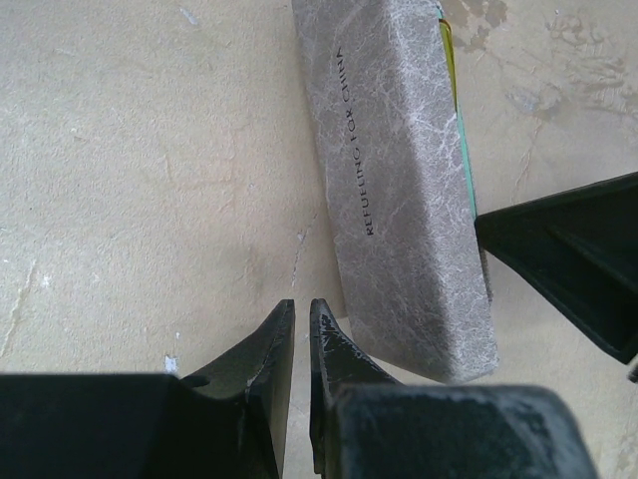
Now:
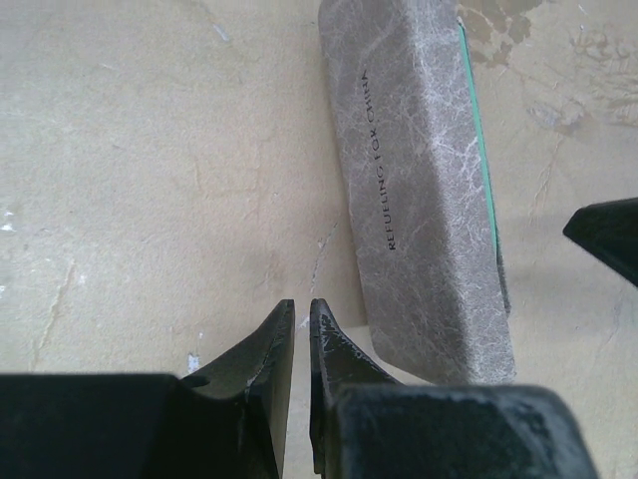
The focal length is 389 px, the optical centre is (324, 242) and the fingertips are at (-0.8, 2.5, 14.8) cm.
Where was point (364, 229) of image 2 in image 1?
[341, 215]
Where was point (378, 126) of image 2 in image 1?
[354, 105]
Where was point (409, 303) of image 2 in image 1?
[388, 290]
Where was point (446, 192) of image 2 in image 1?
[425, 171]
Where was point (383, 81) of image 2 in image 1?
[358, 57]
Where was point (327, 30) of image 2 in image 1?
[300, 8]
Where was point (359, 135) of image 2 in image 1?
[335, 116]
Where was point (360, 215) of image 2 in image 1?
[337, 200]
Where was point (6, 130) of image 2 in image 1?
out of view
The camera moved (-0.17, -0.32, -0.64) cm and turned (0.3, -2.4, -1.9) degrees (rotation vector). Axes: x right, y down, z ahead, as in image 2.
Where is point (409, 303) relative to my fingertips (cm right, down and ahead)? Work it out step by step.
Match in image 1: (388, 290)
Lens distortion: small
Corrected for the turn = (388, 290) rotated by (-0.3, 2.4, 1.9) degrees = (403, 295)
Parallax in y = 295 − 303 = -8 px, too small to triangulate
Depth ≈ 13.8 cm
Right of the camera = (x − centre x) × depth / focal length = (409 − 324) × 13.8 / 389 = 3.0 cm
Down from the camera = (y − centre y) × depth / focal length = (303 − 242) × 13.8 / 389 = 2.2 cm
Offset = (right, down, depth) − fingertips = (3.0, 2.2, 13.8) − (-0.8, 2.5, 14.8) = (3.8, -0.3, -1.0) cm
Between the fingers? maybe
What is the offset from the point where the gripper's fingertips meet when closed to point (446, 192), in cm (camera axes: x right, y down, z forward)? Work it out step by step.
Match in image 1: (425, 171)
Lens distortion: small
Corrected for the turn = (425, 171) rotated by (-0.3, 2.4, 1.9) degrees = (445, 176)
Parallax in y = 176 − 192 = -16 px
Pixels from centre = 176 − 242 = -66 px
Depth = (focal length × move down − pixels from centre × move ahead) / parallax = (389 × (-0.32) − (-66) × (-0.64)) / (-16) = (-124.48 − 42.24) / (-16) = -166.72 / (-16) = 10.4 cm
Right of the camera = (x − centre x) × depth / focal length = (446 − 324) × 10.4 / 389 = 3.3 cm
Down from the camera = (y − centre y) × depth / focal length = (192 − 242) × 10.4 / 389 = -1.3 cm
Offset = (right, down, depth) − fingertips = (3.3, -1.3, 10.4) − (-0.8, 2.5, 14.8) = (4.1, -3.8, -4.4) cm
Between the fingers? no
